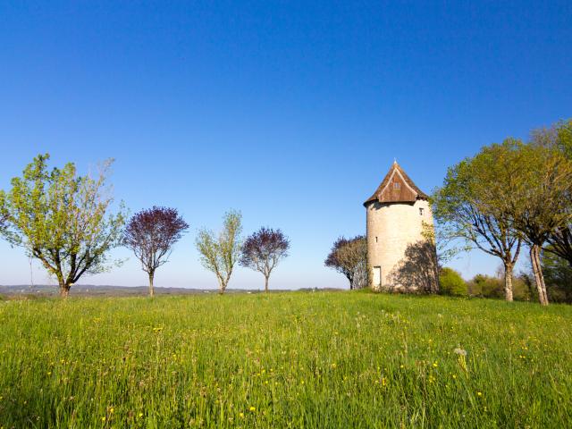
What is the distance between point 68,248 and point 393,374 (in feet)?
85.1

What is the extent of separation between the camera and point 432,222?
33.9m

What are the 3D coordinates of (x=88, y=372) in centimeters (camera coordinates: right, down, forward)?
(-274, 218, 418)

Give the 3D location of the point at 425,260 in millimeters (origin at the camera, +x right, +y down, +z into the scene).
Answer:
(14805, 4872, 31953)

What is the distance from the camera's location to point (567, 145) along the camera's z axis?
24203mm

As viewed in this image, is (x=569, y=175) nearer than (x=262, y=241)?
Yes

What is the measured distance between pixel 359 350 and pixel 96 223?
81.5 feet

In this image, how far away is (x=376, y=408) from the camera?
2947 millimetres

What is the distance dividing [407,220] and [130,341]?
1239 inches

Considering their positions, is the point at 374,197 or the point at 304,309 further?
the point at 374,197

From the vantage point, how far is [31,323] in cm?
734

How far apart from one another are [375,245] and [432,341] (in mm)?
28293

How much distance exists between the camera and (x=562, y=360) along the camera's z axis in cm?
503

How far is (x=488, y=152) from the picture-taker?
23875mm

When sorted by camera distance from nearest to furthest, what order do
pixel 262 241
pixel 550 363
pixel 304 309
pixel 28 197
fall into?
pixel 550 363, pixel 304 309, pixel 28 197, pixel 262 241

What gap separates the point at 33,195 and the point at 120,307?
17.1 metres

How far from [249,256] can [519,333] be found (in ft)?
168

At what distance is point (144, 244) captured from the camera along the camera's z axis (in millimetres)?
37250

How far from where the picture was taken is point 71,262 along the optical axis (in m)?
23.7

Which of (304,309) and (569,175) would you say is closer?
(304,309)

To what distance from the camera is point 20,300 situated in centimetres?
1311

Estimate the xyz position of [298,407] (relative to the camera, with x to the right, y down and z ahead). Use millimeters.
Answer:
(132, 1960, 3072)

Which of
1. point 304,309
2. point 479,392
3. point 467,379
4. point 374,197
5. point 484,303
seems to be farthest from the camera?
point 374,197
